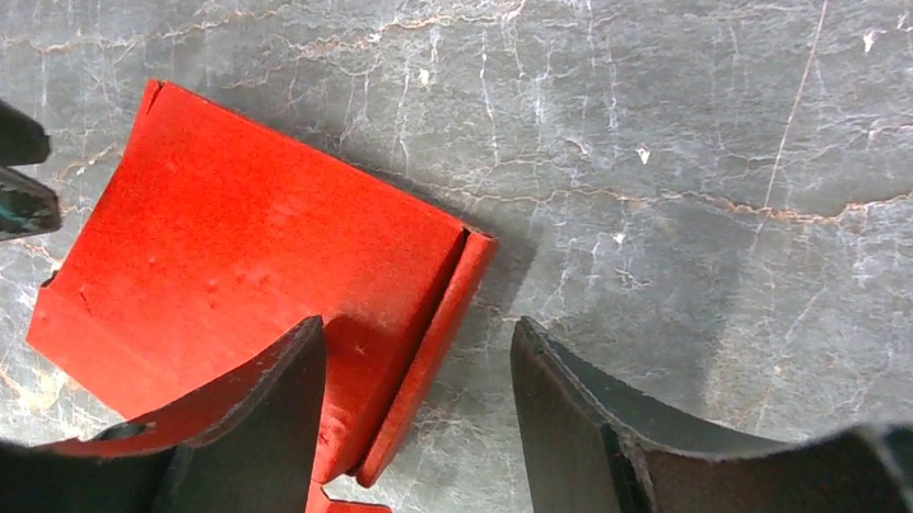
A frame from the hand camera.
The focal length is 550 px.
end effector tip to the red paper box @ (x=245, y=237) distance (mm) = 60
